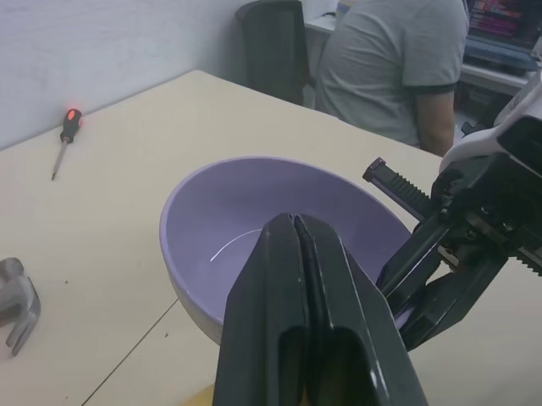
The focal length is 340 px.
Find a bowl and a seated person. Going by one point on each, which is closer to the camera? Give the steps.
Bowl: pixel (236, 211), depth ~ 22.3 cm
Seated person: pixel (389, 60), depth ~ 80.8 cm
Comparison: 22.3 < 80.8
Closer: bowl
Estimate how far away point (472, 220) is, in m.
0.15
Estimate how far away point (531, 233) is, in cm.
14.1
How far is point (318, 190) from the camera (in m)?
0.24
